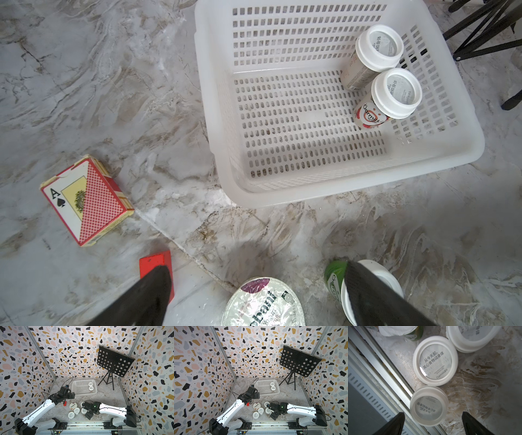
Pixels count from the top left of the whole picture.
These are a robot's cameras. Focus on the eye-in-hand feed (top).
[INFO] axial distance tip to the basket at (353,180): 107mm
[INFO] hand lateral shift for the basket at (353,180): Right 101mm
